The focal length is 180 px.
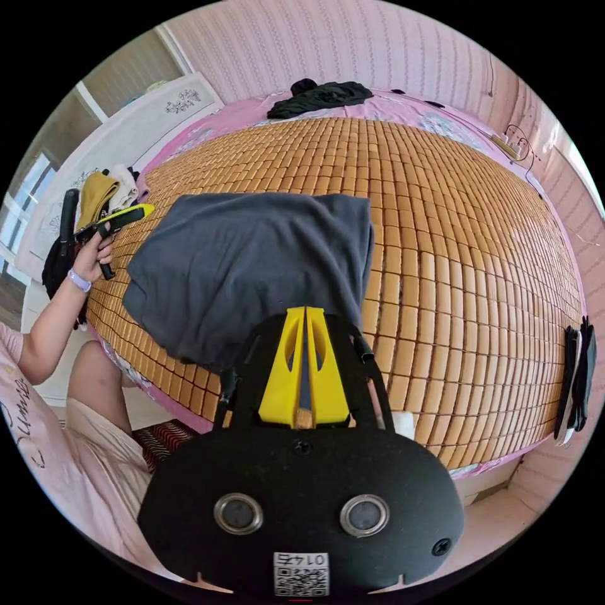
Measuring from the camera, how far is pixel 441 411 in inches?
5.01

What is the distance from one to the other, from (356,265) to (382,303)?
4.7 cm

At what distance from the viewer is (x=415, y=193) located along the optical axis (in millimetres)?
201

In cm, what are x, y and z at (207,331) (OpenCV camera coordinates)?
(-11.4, 2.8, 19.0)

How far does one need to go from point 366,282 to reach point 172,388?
10.76 inches

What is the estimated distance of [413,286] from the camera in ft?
0.55

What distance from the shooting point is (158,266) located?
241 mm

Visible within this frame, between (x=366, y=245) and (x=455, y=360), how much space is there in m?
0.16

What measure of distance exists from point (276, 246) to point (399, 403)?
21.9 centimetres

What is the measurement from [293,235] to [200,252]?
142 millimetres

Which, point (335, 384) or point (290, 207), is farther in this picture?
point (290, 207)

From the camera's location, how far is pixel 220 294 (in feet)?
0.66

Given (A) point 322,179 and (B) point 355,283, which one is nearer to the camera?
(B) point 355,283

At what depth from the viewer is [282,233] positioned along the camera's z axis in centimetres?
21.4

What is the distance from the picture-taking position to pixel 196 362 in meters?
0.18

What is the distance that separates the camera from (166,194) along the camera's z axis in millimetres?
339

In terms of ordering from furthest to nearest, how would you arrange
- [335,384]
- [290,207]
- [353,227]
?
[290,207] → [353,227] → [335,384]

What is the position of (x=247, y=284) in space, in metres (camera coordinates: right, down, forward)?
(-0.064, -0.027, 0.199)

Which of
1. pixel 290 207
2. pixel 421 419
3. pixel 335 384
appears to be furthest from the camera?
pixel 290 207

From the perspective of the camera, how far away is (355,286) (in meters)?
0.17

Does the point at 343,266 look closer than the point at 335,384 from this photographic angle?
No

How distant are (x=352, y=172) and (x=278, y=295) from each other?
244mm

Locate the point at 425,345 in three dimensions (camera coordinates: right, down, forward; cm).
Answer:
(12.1, 3.7, 14.9)
